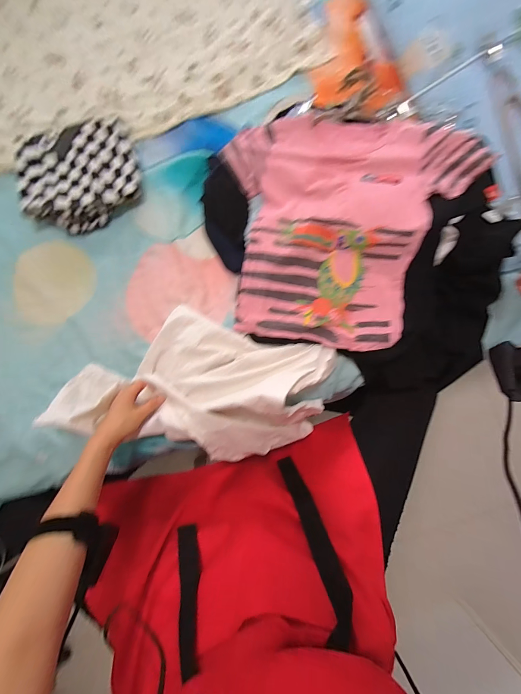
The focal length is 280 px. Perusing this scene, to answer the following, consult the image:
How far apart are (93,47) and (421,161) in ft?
2.436

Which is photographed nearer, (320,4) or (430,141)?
(430,141)

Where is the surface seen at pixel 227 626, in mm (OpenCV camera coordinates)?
(-38, 319, 315)

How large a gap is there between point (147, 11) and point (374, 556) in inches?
45.50

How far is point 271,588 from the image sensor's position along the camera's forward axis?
1.148 feet

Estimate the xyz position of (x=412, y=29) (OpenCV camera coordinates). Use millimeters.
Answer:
(300, -629, 547)

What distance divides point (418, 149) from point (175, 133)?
1.499 ft

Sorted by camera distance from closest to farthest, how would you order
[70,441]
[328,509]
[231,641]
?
[231,641] → [328,509] → [70,441]

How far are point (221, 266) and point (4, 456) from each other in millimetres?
535

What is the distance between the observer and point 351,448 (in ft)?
1.611

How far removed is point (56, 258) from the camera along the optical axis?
53.8 centimetres

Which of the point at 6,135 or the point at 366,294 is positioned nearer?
the point at 366,294

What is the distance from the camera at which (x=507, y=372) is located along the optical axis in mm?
331

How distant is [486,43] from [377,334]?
0.599m

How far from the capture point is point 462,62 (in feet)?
1.711

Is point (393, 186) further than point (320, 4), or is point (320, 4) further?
point (320, 4)

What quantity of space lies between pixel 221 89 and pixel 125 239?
37.9 centimetres

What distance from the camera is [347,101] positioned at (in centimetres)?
52.5

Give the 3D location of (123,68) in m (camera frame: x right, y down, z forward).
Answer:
(-0.295, -0.600, 0.595)

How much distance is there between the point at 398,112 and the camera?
20.59 inches

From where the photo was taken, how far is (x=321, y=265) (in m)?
0.461

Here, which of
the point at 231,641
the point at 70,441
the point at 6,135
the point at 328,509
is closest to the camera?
the point at 231,641

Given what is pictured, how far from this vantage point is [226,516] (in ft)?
1.614
